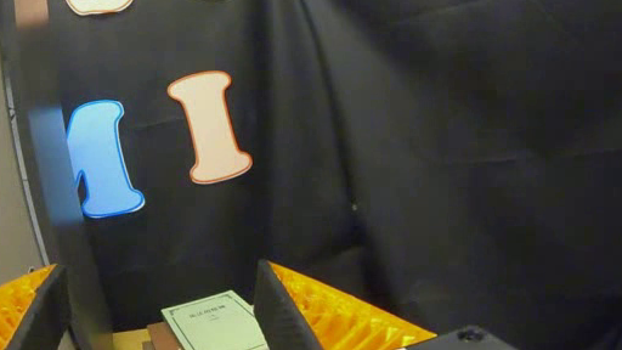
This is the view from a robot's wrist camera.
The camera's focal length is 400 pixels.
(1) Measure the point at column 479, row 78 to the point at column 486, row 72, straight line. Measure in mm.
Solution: 23 millimetres
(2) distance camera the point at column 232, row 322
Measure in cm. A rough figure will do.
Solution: 67 centimetres
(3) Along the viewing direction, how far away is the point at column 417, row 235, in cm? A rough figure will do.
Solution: 92 centimetres
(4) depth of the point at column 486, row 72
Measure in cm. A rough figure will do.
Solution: 72 centimetres
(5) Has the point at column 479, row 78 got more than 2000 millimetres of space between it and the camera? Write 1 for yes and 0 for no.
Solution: 0
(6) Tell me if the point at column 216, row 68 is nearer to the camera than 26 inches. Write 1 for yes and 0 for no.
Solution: 0
